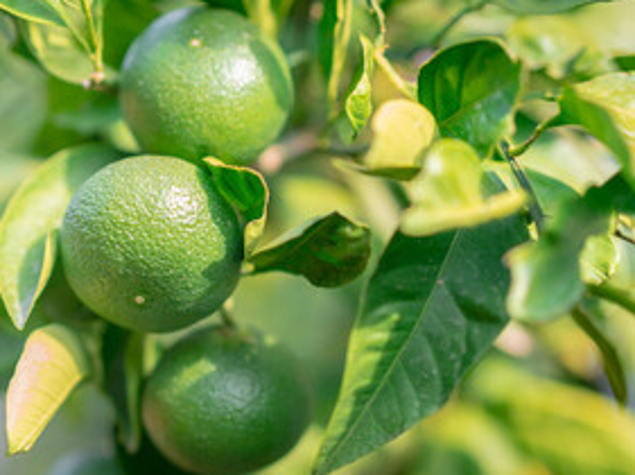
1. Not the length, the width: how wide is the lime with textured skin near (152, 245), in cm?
About 5.0 cm.
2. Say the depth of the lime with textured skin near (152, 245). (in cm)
About 30.3 cm.
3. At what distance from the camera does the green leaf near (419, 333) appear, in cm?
About 30.3 cm.
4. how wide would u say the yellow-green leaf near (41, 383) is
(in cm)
About 1.7 cm.
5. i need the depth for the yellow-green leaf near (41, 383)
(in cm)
About 30.6 cm.
